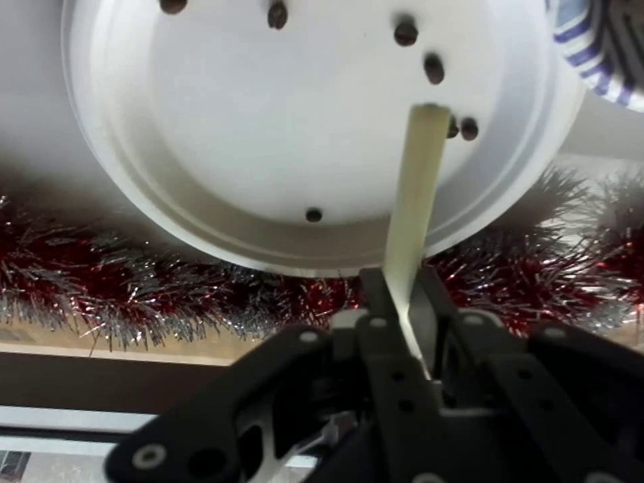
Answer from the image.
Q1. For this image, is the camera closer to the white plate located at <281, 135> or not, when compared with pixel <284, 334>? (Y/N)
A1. N.

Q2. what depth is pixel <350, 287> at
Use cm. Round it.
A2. 31 cm.

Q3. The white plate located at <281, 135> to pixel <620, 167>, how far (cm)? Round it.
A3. 19 cm.

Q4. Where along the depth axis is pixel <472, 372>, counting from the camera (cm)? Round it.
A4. 11 cm.

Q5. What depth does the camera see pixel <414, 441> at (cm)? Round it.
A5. 8 cm.

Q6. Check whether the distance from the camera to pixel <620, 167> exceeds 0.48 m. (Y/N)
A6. N.

